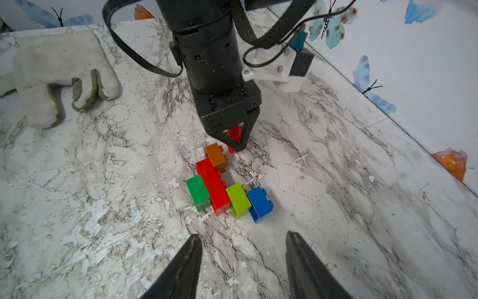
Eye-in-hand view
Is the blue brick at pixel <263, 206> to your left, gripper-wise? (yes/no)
No.
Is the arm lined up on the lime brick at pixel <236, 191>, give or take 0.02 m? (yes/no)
No.
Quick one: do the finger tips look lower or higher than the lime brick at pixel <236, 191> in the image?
In the image, the finger tips appear lower than the lime brick at pixel <236, 191>.
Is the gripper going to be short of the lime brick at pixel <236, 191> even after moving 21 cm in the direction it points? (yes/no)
No.
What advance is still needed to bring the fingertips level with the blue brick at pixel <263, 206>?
About 0.087 m, forward only.
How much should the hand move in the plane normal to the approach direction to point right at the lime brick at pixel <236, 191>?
Shift 0.006 m left and 0.047 m down.
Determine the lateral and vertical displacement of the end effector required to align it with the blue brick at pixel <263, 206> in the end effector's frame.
Move 0.026 m right and 0.058 m down.
